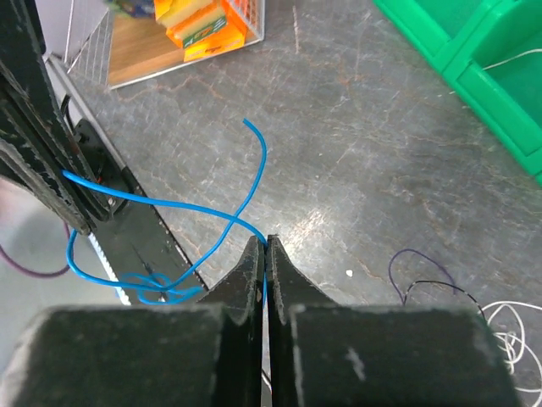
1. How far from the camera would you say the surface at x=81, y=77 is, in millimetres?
616 mm.
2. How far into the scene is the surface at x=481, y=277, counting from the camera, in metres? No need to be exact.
0.30 m.
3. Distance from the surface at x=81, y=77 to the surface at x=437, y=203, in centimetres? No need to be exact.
64 cm.
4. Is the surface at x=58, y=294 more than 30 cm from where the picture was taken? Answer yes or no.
Yes.
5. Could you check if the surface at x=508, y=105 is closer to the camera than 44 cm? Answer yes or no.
Yes.
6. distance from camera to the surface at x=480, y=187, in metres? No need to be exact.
0.31 m.
